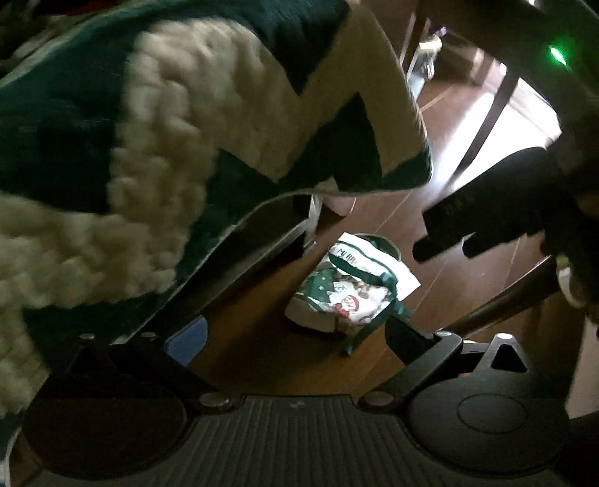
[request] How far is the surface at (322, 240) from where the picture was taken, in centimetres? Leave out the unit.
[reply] 48.3
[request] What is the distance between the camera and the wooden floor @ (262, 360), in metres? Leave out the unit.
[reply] 0.379
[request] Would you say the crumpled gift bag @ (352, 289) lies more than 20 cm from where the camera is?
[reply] yes
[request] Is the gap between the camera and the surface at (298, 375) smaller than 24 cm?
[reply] no
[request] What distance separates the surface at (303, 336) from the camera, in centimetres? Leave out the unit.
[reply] 40.1
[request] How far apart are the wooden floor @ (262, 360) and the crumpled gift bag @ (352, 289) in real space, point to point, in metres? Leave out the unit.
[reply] 0.169
